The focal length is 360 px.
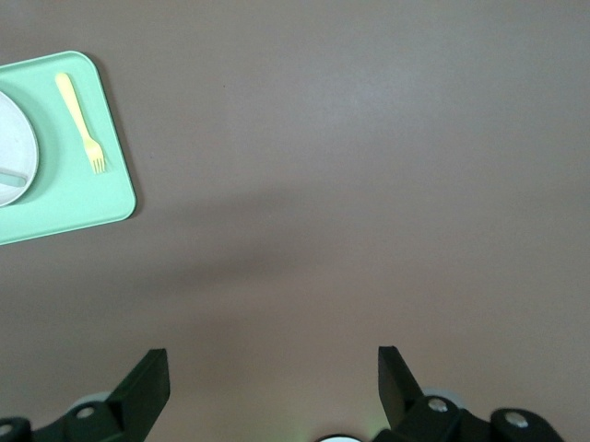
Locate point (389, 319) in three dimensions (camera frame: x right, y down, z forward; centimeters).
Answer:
(16.1, 16.9, 62.3)

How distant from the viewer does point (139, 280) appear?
617 mm

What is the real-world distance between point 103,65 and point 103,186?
0.187 m

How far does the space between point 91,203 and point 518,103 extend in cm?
69.6

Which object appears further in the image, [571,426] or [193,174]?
[571,426]

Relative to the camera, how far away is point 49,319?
636 millimetres

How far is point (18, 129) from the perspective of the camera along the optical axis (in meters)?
0.556

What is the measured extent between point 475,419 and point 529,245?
588mm

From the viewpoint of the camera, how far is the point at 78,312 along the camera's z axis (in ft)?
2.074

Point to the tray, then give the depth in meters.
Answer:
[83,198], 0.583 meters

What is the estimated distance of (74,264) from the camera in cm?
61.3

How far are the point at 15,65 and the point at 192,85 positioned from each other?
269mm

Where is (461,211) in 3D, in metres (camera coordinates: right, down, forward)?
(0.267, -0.018, 0.580)

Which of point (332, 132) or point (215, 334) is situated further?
point (215, 334)

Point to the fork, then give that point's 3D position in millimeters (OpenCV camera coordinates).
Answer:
[82,123], at (-338, -155, 556)

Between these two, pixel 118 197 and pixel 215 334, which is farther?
pixel 215 334

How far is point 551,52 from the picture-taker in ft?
1.723

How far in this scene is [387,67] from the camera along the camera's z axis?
1.756ft

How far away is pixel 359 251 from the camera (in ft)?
1.963
